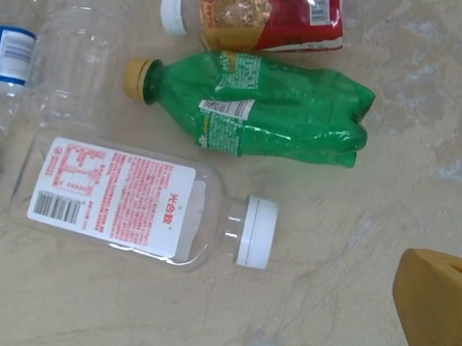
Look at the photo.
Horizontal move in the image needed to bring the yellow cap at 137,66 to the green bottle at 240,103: right.
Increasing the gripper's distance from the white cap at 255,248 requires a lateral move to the left.
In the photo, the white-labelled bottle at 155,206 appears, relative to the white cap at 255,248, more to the left.
